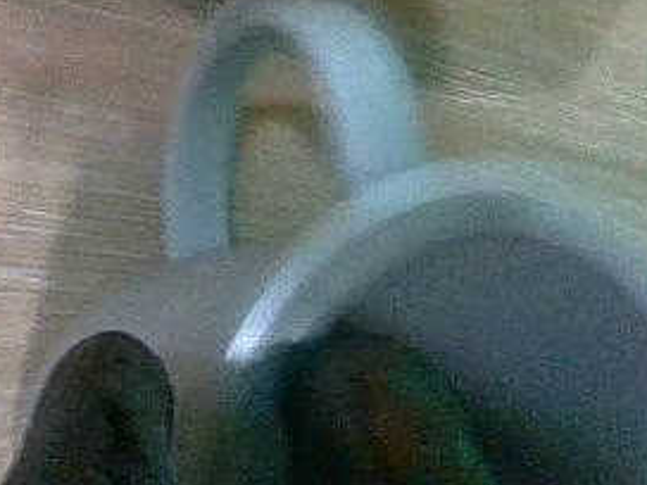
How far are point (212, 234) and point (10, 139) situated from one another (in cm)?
3.7

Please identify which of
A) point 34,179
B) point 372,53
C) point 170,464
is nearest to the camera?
point 170,464

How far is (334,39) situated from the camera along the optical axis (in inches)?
4.69

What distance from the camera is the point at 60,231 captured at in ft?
0.516

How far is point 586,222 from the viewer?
11.2 cm

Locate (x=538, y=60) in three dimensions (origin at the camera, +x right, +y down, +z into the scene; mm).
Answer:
(45, -39, 220)

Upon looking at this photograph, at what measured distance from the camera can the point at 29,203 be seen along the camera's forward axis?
0.155 meters

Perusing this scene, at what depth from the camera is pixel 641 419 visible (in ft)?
0.403

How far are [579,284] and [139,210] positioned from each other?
7.9 cm

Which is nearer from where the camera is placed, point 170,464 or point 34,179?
point 170,464

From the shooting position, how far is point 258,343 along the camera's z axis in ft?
0.299

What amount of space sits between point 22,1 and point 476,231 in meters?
0.090

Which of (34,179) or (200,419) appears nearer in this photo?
(200,419)

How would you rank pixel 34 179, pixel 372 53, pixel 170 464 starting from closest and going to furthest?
pixel 170 464, pixel 372 53, pixel 34 179

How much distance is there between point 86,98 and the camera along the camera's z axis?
0.527 ft

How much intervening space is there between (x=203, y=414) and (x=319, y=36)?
5.1 cm

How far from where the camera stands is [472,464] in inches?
2.97

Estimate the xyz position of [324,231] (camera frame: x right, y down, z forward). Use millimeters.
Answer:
(0, -1, 96)

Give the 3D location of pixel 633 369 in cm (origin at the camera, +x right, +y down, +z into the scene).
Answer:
(3.6, 1.5, 12.1)

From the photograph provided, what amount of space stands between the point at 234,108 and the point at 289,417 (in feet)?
0.290

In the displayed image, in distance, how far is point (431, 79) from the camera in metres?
0.203

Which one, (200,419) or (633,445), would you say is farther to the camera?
(633,445)

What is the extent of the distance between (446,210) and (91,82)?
81 millimetres
